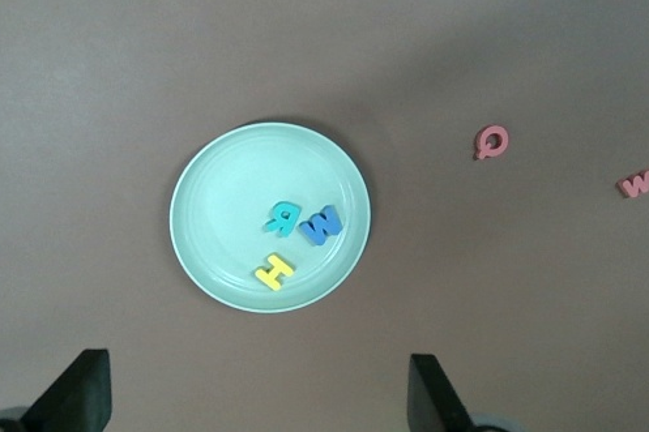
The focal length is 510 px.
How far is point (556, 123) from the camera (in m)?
0.54
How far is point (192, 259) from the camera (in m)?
0.51
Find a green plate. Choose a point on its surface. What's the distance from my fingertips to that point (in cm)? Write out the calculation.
Where the fingertips would meet: pixel (260, 379), depth ≈ 16.4 cm
Green plate: pixel (197, 229), depth ≈ 51.6 cm
Forward = object depth − fingertip depth = 51.6 − 16.4 = 35.2 cm
Right of the fingertips ≈ -8.6 cm
Down from the fingertips ≈ -2.1 cm
Total distance = √(forward² + right² + down²) = √(35.2² + (-8.6)² + (-2.1)²) = 36.3 cm
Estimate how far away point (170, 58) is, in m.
0.47
